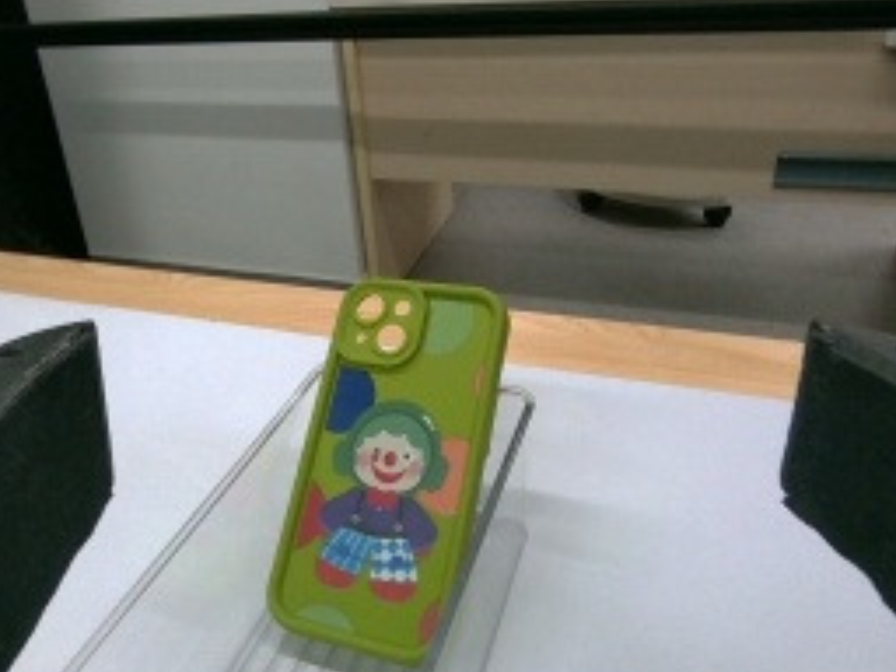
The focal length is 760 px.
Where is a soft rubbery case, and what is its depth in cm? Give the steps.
Pixel: (383, 505)
Edge pixels: (348, 644), (438, 284)
Apparent span = sqrt((438 - 348)^2 + (644 - 284)^2) = 371 px
Actual span: about 14.8 cm
Distance = focal length * actual span / apparent span = 760 * 14.8 / 371 = 30.3 cm
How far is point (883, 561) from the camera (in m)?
0.08
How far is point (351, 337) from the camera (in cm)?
33.3
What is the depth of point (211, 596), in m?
0.28
